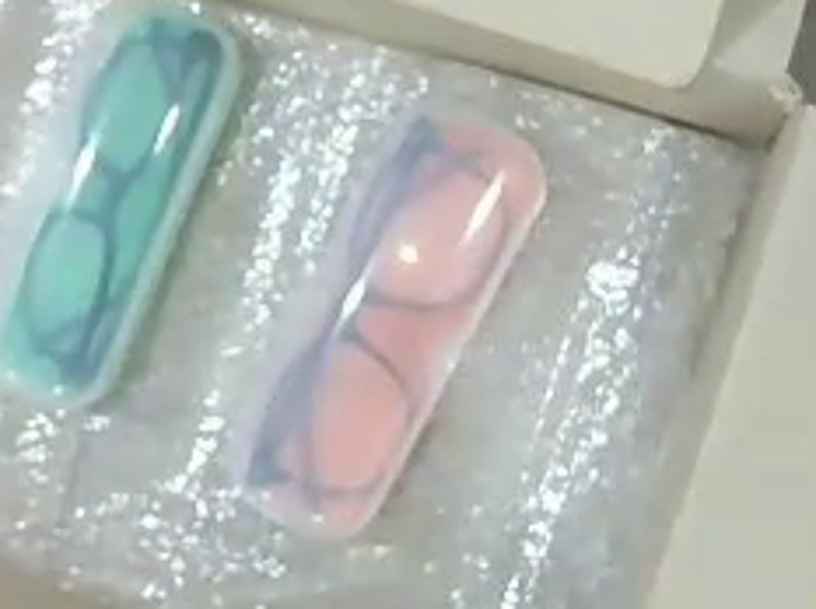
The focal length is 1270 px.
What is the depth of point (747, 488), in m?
0.367
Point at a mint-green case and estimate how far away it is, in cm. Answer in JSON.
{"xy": [113, 201], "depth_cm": 49.0}
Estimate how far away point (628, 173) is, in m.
0.458
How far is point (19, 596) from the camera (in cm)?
48.4
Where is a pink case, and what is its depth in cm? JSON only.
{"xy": [400, 313], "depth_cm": 47.5}
